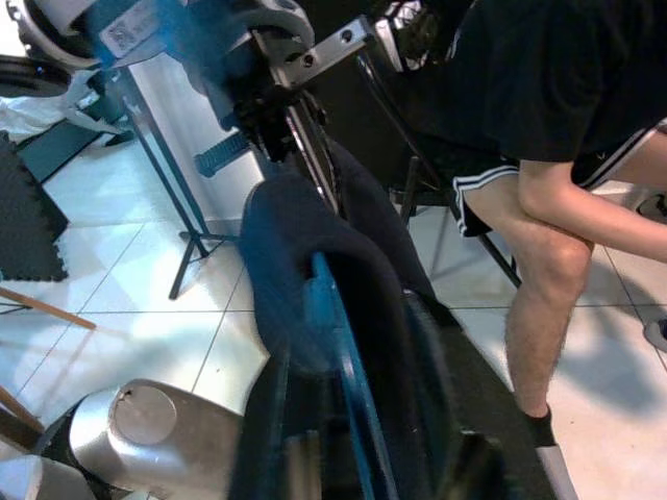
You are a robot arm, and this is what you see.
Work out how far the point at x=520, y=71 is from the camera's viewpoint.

Its depth is about 55.6 cm.

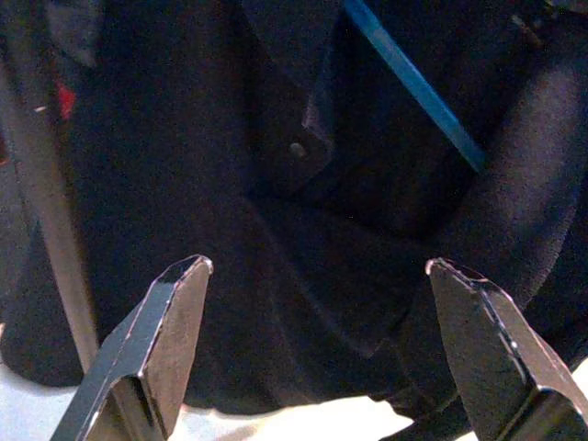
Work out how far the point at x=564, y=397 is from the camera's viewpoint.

Its depth is about 6.3 cm.

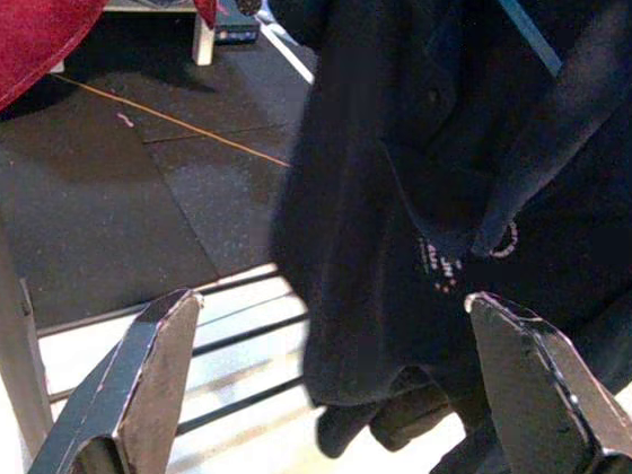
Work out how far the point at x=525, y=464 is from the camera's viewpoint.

Its depth is about 8.2 cm.

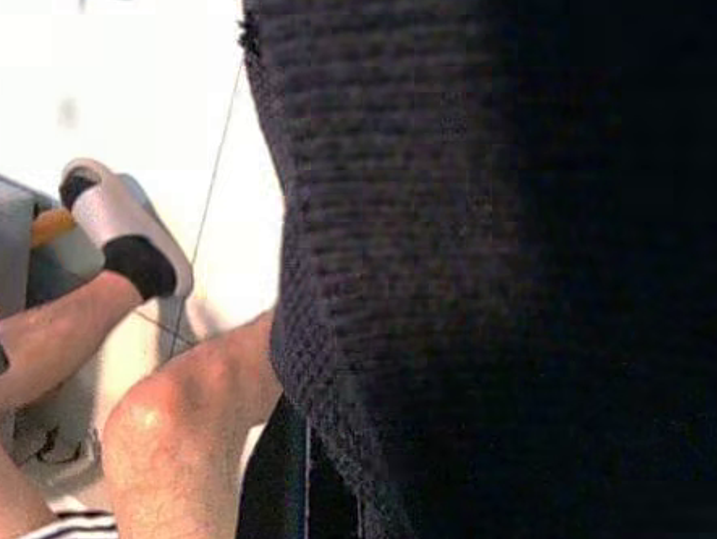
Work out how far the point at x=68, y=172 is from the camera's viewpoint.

Its depth is about 96.9 cm.

